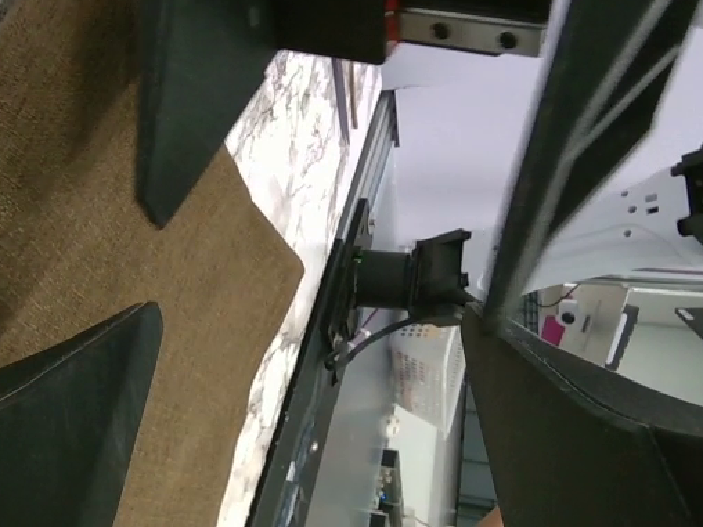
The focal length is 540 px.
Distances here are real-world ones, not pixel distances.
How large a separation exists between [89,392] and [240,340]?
21.0 centimetres

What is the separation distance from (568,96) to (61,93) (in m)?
0.147

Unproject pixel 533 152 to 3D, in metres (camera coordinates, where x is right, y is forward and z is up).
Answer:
(0.034, 0.102, 0.021)

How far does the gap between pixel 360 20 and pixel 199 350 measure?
180 mm

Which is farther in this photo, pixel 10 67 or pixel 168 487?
pixel 168 487

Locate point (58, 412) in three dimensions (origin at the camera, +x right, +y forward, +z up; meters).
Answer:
(-0.052, 0.095, -0.027)

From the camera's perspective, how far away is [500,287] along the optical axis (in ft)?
0.355

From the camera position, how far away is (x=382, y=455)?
0.930m

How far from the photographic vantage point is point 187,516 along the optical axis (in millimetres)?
266

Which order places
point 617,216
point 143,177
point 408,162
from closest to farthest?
point 143,177 < point 617,216 < point 408,162

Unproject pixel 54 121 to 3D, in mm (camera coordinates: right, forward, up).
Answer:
(-92, 162, 44)

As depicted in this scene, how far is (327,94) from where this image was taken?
472 mm

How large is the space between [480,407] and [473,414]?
2505 mm

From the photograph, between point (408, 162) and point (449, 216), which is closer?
point (408, 162)

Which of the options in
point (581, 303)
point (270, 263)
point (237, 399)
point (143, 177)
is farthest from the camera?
point (581, 303)

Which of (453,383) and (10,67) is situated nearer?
(10,67)

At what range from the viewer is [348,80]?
53.6 cm

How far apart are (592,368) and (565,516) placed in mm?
26

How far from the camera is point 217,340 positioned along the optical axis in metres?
0.290

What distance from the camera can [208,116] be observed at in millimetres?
150

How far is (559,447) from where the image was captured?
0.090 m

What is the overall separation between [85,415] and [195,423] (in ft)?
0.581

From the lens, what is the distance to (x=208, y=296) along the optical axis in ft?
0.902
